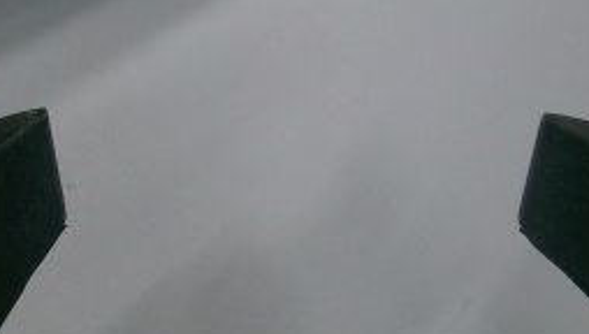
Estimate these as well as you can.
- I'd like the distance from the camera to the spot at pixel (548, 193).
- 9.3 cm
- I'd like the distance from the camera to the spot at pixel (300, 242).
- 14.7 cm
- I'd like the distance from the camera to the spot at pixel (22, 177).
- 7.8 cm
